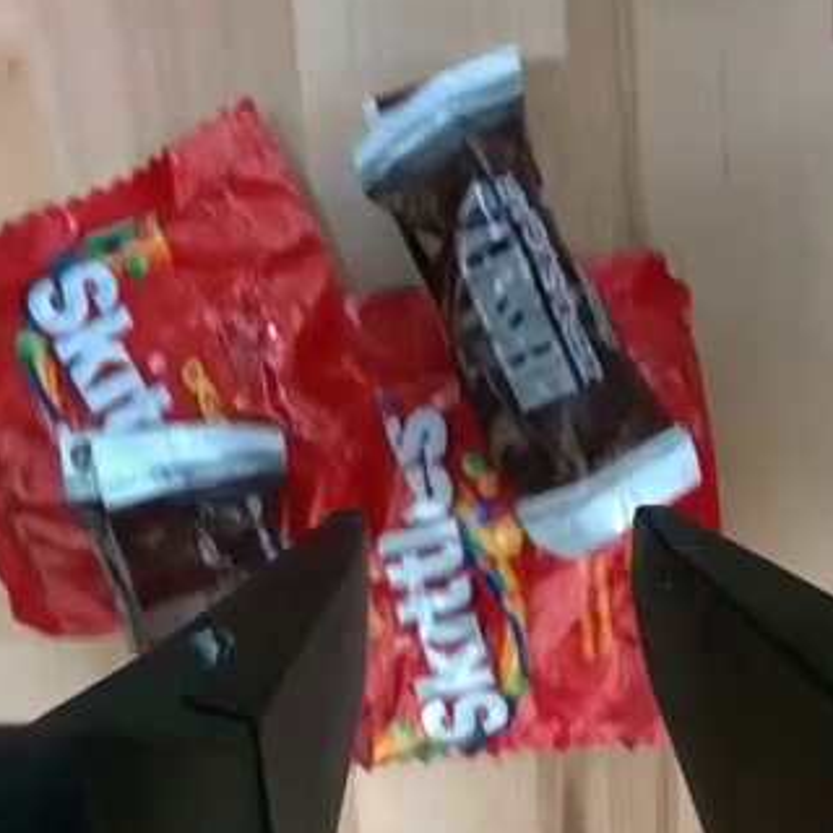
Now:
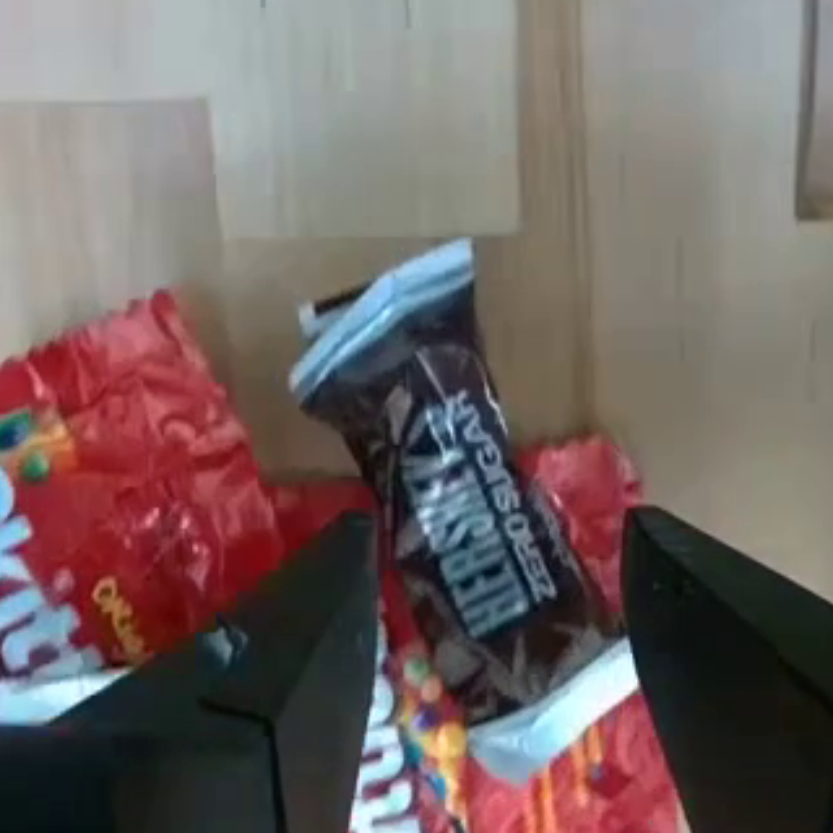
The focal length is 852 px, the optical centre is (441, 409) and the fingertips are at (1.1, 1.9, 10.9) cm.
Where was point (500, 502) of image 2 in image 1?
[547, 281]
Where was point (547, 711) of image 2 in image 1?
[597, 495]
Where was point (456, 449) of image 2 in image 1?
[505, 226]
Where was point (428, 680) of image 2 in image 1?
[485, 474]
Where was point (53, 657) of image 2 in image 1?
[146, 429]
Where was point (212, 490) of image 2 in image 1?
[287, 284]
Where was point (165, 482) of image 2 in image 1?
[246, 277]
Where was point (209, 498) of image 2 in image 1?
[284, 290]
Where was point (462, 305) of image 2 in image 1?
[512, 113]
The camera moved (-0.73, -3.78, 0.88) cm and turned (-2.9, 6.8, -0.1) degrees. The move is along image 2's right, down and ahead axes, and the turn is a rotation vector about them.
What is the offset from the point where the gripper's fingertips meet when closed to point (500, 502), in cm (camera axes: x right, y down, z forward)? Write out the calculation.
Same point in image 1: (547, 281)
Lens distortion: small
Without the rotation = (547, 281) rotated by (2.9, -6.8, 0.1) degrees = (446, 238)
Disparity in y = 238 - 502 = -264 px
Pixels from centre = 238 - 409 = -171 px
Depth = (focal length · move down - pixels from centre · move ahead) / disparity = (852 · (-3.78) - (-171) · 0.88) / (-264) = (-3220.56 - (-150.48)) / (-264) = -3070.08 / (-264) = 11.6 cm
Right of the camera = (x - centre x) · depth / focal length = (500 - 441) · 11.6 / 852 = 0.8 cm
Down from the camera = (y - centre y) · depth / focal length = (502 - 409) · 11.6 / 852 = 1.3 cm
Offset = (right, down, depth) - fingertips = (0.8, 1.3, 11.6) - (1.1, 1.9, 10.9) = (-0.3, -0.6, 0.7) cm
Between the fingers? maybe
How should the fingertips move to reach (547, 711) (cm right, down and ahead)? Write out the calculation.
Same point in image 1: (597, 495)
Lens distortion: small
Without the rotation = (597, 495) rotated by (2.9, -6.8, 0.1) degrees = (494, 451)
Disparity in y = 451 - 711 = -260 px
Pixels from centre = 451 - 409 = 42 px
Depth = (focal length · move down - pixels from centre · move ahead) / disparity = (852 · (-3.78) - 42 · 0.88) / (-260) = (-3220.56 - 36.96) / (-260) = -3257.52 / (-260) = 12.5 cm
Right of the camera = (x - centre x) · depth / focal length = (547 - 441) · 12.5 / 852 = 1.6 cm
Down from the camera = (y - centre y) · depth / focal length = (711 - 409) · 12.5 / 852 = 4.4 cm
Offset = (right, down, depth) - fingertips = (1.6, 4.4, 12.5) - (1.1, 1.9, 10.9) = (0.5, 2.5, 1.6) cm
Between the fingers? no
